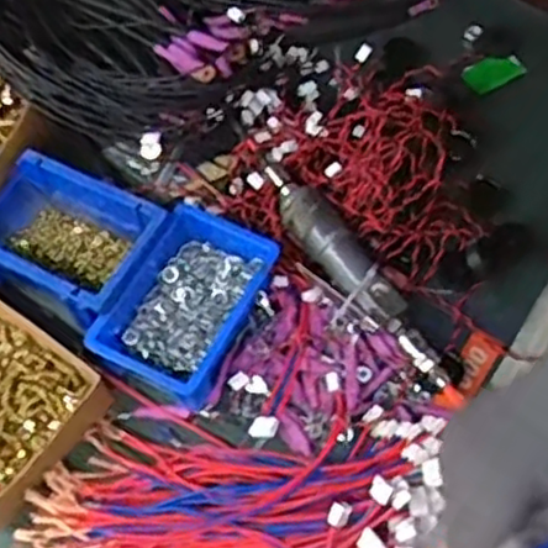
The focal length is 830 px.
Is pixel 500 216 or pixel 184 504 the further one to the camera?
pixel 500 216

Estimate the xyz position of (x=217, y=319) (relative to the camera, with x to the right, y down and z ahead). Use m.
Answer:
(-0.045, 0.037, 0.688)

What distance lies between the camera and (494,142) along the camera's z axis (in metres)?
0.78

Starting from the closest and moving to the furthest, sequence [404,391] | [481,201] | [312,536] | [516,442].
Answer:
[516,442]
[312,536]
[404,391]
[481,201]

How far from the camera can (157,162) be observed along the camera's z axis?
2.520 feet

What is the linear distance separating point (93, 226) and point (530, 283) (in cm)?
39.2

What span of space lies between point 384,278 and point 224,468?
19.8cm

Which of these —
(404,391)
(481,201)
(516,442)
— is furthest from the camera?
(481,201)

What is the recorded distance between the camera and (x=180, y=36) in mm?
776

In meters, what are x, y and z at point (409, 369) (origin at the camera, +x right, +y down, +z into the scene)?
(0.110, 0.077, 0.660)

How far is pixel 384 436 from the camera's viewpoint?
0.65 meters

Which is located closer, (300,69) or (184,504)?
(184,504)

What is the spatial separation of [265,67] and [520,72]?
0.26 metres

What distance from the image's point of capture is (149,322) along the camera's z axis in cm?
68.9

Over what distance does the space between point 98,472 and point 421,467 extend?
24.3cm

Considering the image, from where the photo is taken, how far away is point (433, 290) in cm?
71.1

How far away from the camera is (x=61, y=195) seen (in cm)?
74.9

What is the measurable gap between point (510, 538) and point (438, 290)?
0.33 meters

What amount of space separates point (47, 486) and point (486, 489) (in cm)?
35.6

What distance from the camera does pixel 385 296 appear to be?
67.0cm

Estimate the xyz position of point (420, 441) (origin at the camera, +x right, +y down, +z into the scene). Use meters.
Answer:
(0.113, 0.129, 0.630)

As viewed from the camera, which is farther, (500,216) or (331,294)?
(500,216)

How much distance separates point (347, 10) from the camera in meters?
0.86
